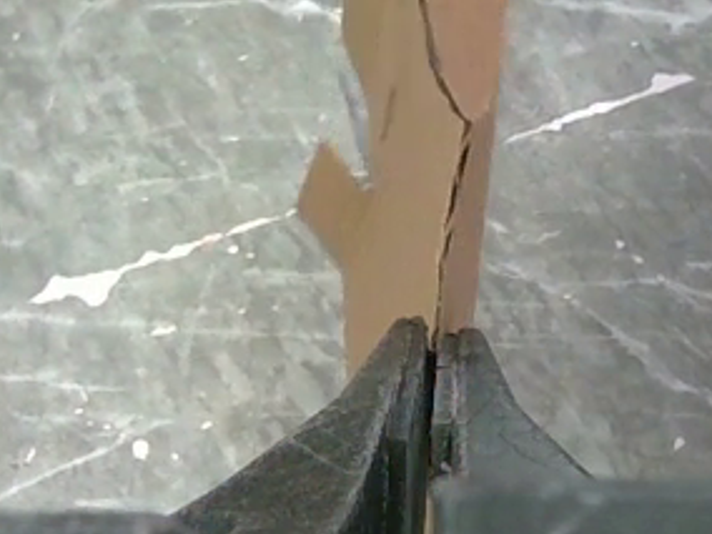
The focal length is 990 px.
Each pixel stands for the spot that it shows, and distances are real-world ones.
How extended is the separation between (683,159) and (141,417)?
0.271 m

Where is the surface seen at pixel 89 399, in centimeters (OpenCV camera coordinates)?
(-11.4, 5.7, 44.4)

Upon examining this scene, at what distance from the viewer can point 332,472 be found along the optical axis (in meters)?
0.091

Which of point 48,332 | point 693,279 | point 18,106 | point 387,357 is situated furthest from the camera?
point 18,106

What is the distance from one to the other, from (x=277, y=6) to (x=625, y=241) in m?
0.219

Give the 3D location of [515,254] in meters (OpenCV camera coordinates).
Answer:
(0.073, -0.006, 0.444)

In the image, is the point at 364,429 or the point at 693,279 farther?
the point at 693,279

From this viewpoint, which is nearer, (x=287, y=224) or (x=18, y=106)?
(x=287, y=224)

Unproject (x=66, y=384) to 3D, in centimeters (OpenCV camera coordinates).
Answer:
(-12.4, 5.1, 44.8)

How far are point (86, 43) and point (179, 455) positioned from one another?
223mm

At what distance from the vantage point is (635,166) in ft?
1.486

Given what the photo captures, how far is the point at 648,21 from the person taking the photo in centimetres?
48.4

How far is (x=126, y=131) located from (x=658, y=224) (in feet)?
0.852

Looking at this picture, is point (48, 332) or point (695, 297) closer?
point (695, 297)

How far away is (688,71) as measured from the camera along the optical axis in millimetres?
470

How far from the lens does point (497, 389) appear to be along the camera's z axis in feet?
0.374

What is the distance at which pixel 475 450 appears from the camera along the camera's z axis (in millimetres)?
94

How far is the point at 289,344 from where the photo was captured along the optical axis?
442 mm

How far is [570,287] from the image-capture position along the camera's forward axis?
0.434 meters

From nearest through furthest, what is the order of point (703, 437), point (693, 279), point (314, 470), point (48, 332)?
point (314, 470)
point (703, 437)
point (693, 279)
point (48, 332)

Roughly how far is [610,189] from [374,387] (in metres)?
0.357

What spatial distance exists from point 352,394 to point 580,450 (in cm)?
31.2

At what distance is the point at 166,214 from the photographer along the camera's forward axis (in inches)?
18.68
